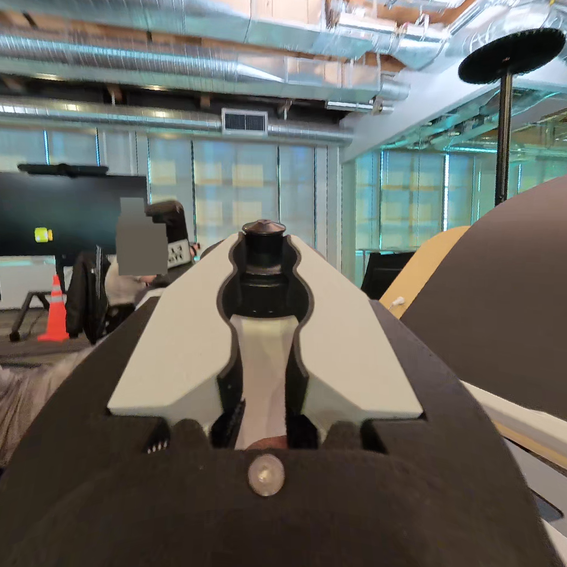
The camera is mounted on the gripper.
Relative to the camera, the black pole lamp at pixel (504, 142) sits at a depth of 1524 millimetres.
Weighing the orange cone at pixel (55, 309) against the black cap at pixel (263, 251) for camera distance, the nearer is the black cap.
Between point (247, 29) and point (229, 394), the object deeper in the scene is point (247, 29).
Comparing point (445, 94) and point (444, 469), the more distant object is point (445, 94).
